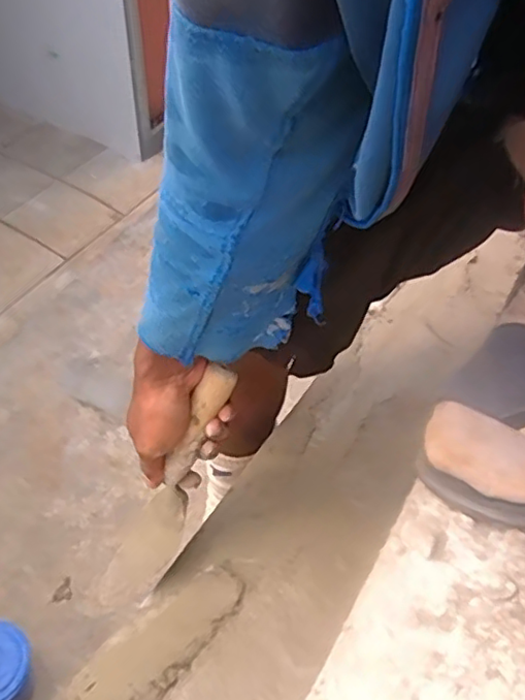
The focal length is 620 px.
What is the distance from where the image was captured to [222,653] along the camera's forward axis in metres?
0.573

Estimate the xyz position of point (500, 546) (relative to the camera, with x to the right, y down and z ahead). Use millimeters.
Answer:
(162, 133, 440)

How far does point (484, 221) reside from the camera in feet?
1.681

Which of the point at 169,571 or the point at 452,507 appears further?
the point at 169,571

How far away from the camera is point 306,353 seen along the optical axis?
0.597m

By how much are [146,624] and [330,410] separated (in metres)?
0.310

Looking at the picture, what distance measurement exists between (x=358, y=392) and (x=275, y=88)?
52.8cm

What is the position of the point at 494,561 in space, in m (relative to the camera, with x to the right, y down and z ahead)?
(0.155, 0.140, 0.432)

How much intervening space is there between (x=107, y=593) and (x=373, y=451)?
0.322 metres

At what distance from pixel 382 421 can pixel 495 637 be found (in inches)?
13.16

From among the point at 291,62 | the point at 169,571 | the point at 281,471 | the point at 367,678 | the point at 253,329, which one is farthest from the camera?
the point at 281,471

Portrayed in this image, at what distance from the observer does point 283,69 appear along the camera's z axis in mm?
279

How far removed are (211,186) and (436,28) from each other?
7.27 inches

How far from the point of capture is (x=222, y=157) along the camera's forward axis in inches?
13.75

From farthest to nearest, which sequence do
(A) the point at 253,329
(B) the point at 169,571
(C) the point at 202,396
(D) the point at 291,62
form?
(B) the point at 169,571 > (C) the point at 202,396 > (A) the point at 253,329 > (D) the point at 291,62

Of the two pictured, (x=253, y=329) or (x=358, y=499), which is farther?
(x=358, y=499)

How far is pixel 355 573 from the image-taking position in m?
0.605

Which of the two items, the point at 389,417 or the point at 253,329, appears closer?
the point at 253,329

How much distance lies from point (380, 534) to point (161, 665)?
23.4 centimetres

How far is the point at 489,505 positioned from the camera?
17.68 inches

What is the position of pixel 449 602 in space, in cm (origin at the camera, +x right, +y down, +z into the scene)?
(12.1, 16.2, 42.0)

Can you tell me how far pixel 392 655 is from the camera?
1.308 ft

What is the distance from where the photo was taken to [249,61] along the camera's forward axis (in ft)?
0.928
